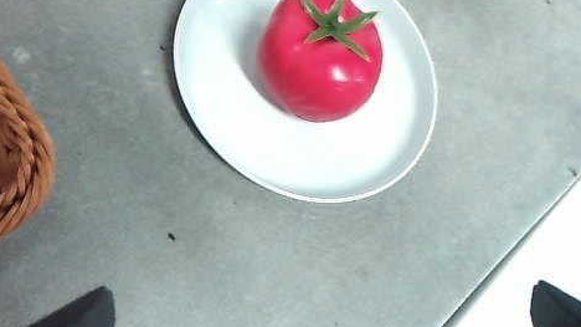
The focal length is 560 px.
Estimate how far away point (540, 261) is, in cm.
42.5
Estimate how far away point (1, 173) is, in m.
0.266
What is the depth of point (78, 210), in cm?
31.6
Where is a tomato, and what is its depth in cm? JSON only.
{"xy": [319, 51], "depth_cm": 33.2}
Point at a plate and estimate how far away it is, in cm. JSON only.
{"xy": [344, 159], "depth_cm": 38.6}
